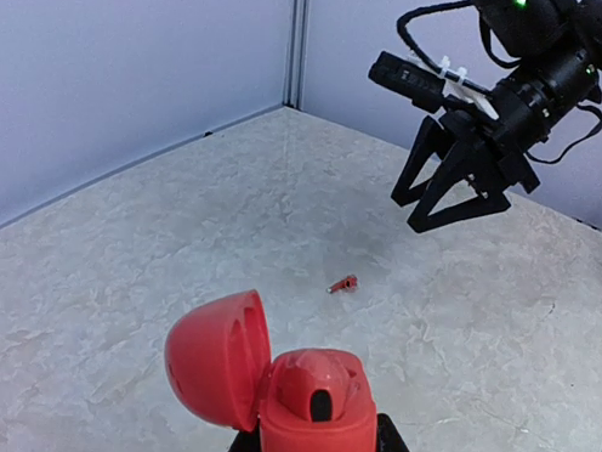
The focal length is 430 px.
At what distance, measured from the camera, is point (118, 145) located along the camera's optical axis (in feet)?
2.11

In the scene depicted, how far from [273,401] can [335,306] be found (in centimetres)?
36.4

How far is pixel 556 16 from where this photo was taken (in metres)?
0.25

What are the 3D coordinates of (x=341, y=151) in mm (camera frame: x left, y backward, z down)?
(-69, -723, -127)

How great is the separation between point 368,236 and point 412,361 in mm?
192

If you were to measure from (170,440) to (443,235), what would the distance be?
0.41 meters

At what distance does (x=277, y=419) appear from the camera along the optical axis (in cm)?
6.4

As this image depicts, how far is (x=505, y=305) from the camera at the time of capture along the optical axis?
1.432ft

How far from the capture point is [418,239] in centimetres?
52.8

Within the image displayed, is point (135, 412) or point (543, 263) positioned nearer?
point (135, 412)

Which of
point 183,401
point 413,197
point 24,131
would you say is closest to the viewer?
point 183,401

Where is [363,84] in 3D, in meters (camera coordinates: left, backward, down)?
(-0.126, -0.835, -0.287)

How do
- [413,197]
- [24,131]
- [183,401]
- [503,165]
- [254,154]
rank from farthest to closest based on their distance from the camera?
[254,154], [24,131], [413,197], [503,165], [183,401]

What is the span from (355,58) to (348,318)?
1.949 feet

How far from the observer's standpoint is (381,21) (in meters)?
0.75

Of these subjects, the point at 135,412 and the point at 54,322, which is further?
the point at 54,322

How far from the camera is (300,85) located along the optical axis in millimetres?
933

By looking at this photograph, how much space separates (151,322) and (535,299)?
16.58 inches

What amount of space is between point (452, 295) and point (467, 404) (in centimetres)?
13.9

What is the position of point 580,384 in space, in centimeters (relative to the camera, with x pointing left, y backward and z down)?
(-27.7, -34.4, 15.9)

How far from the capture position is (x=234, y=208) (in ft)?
1.83

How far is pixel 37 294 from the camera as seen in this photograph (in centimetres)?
39.8

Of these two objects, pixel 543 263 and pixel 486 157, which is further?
pixel 543 263
